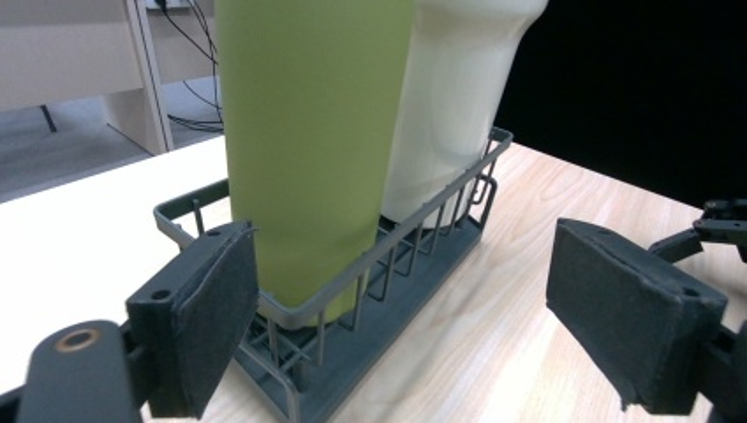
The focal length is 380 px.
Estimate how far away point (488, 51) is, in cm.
20.3
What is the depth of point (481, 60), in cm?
20.4
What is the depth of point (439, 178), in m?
0.25
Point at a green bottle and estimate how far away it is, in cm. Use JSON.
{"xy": [312, 53], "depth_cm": 11.3}
